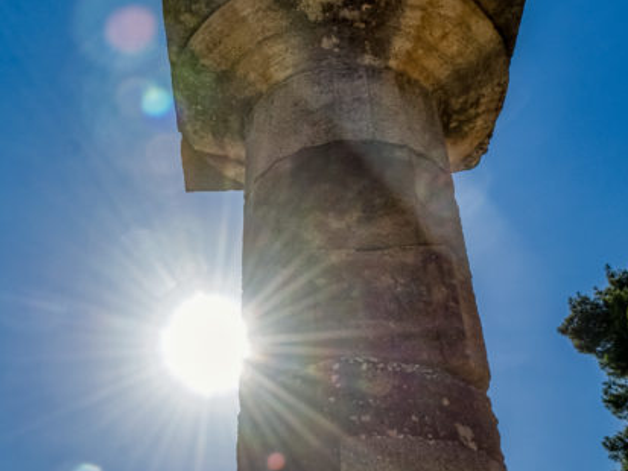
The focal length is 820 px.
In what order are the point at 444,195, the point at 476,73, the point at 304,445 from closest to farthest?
the point at 304,445 < the point at 444,195 < the point at 476,73

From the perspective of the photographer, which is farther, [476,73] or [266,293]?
[476,73]

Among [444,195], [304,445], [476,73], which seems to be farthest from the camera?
[476,73]

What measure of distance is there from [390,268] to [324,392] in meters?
0.42

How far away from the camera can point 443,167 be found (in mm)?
2833

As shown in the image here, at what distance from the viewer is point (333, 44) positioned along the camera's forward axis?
294 centimetres

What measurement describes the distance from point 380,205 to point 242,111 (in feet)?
3.00

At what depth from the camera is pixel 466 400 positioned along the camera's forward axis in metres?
2.31

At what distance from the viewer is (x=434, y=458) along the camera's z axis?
7.01ft

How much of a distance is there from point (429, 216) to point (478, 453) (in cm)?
71

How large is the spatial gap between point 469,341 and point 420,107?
0.97 metres

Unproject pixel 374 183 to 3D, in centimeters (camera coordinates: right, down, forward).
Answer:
(18, -16, 255)

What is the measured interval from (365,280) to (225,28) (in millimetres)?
1225

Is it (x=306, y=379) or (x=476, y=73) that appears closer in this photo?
(x=306, y=379)

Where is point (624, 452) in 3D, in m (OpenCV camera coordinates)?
(4.63, 3.30, 13.62)

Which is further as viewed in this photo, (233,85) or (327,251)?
(233,85)

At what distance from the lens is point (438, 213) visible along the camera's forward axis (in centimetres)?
262

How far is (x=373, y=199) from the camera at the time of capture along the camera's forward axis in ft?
8.26

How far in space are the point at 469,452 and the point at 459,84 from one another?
1545 millimetres

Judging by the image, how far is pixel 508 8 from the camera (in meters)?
3.19

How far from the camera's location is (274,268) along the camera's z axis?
2.48 metres

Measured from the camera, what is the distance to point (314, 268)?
2401mm

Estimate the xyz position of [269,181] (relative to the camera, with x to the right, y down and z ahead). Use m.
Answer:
(-0.15, -0.18, 2.70)
